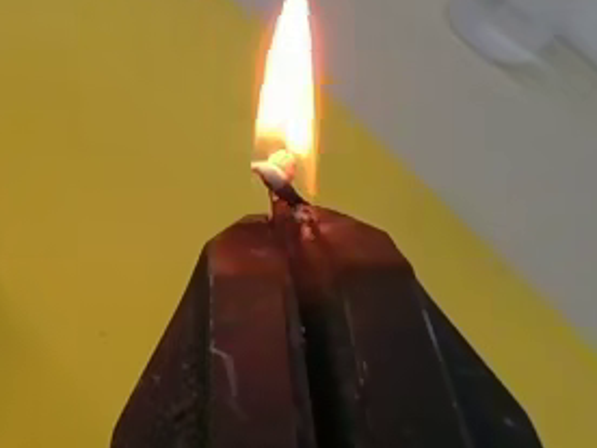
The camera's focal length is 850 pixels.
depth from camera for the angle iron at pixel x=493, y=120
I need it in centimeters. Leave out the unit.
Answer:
Angle iron not visible
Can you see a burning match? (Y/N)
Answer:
Y
